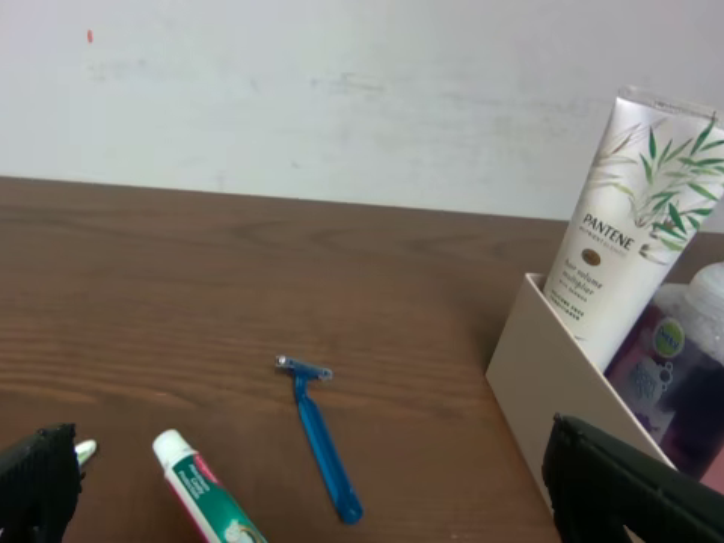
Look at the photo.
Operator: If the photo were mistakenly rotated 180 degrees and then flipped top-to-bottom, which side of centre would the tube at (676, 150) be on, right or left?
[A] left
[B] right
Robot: [A]
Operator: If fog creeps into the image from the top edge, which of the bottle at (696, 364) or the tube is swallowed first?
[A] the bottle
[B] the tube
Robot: [B]
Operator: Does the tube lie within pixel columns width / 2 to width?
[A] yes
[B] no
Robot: [A]
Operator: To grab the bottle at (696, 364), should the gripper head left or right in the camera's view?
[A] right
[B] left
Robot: [A]
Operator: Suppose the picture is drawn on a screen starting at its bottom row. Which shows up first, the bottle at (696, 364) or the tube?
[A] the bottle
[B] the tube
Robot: [A]
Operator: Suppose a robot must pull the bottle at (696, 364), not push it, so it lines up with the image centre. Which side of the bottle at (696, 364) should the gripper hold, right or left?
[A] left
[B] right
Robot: [A]
